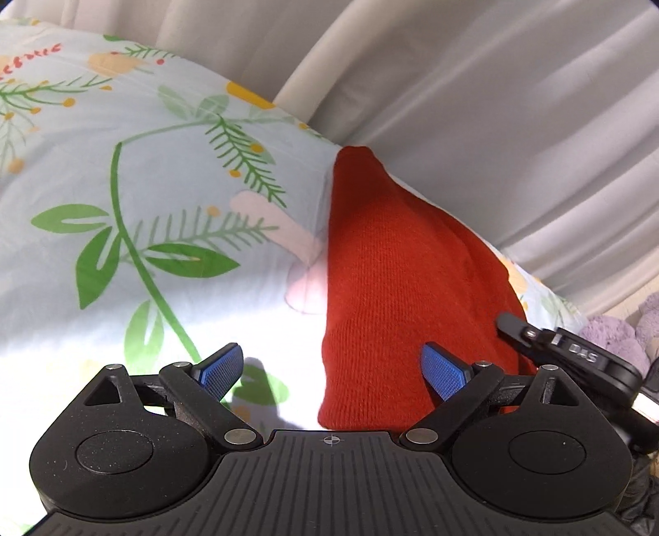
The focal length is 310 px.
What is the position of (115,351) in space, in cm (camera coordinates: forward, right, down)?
(12.4, -10.8, 3.9)

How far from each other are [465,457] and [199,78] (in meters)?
0.369

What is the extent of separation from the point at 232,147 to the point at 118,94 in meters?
0.130

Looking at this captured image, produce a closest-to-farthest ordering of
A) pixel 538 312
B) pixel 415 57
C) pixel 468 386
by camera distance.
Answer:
1. pixel 468 386
2. pixel 415 57
3. pixel 538 312

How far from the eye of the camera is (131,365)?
0.126 m

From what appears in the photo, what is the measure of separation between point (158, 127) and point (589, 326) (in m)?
0.698

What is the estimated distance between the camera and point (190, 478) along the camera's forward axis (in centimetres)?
4.5

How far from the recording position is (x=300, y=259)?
0.744ft

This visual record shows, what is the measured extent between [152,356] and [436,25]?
40.5cm

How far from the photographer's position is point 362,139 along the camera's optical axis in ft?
1.309

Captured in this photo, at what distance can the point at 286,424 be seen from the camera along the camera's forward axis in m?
0.157

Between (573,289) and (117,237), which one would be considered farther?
(573,289)

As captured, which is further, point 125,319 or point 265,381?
point 265,381

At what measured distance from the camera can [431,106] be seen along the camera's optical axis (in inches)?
13.56

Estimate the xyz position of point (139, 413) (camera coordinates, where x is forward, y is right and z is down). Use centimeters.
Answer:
(6.1, -4.8, 3.5)

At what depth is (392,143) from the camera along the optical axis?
400 mm

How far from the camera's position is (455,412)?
6.9 centimetres

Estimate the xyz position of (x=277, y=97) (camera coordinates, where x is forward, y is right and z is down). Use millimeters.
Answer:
(324, -64, -209)

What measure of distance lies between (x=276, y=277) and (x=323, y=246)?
0.056 meters

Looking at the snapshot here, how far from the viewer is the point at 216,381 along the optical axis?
10.5 cm

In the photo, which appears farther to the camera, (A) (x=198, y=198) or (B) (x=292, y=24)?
(B) (x=292, y=24)

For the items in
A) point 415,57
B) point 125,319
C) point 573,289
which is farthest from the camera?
point 573,289

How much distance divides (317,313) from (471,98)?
1.101 feet
